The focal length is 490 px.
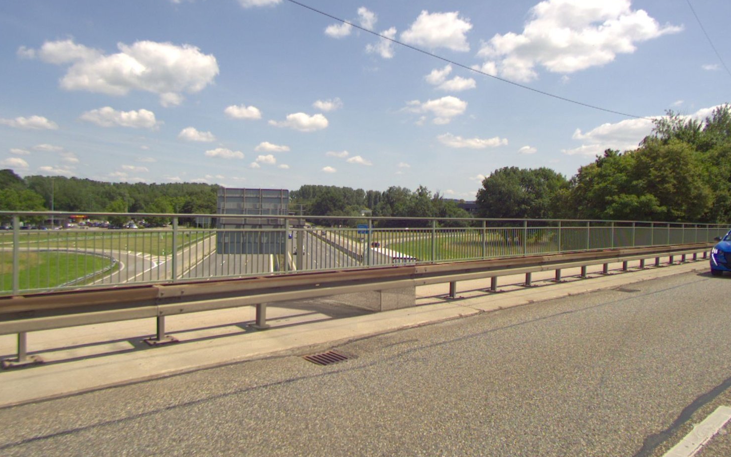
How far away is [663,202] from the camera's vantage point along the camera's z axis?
40.1 metres

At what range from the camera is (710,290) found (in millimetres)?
11047

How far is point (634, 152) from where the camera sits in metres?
47.6

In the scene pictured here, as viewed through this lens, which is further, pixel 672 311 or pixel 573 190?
pixel 573 190

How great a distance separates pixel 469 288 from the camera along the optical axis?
9.98 metres

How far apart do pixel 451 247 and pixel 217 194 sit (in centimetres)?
2217

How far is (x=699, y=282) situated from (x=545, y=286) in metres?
4.62

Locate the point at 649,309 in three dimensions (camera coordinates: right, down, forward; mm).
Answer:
(4713, 1298, 8515)

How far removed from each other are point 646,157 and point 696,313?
36129mm

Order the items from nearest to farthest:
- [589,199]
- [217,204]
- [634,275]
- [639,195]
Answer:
[634,275], [217,204], [639,195], [589,199]

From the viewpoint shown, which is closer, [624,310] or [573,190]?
[624,310]

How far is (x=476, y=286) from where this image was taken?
10.3 m

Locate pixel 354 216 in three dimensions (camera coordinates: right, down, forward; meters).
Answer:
(-0.29, -0.27, 11.75)

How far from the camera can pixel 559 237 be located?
61.2ft

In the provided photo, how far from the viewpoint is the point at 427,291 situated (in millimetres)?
9490

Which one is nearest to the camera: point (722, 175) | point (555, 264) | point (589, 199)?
point (555, 264)

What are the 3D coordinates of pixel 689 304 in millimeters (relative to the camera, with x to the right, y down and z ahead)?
(5798, 1305, 9196)

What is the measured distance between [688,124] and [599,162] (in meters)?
26.7

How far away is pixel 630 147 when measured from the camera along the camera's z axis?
50.6 meters

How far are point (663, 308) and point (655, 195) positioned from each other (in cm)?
3345

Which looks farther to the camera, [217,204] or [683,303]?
[217,204]

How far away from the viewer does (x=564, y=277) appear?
40.3 ft

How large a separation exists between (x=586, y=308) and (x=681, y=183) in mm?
39035
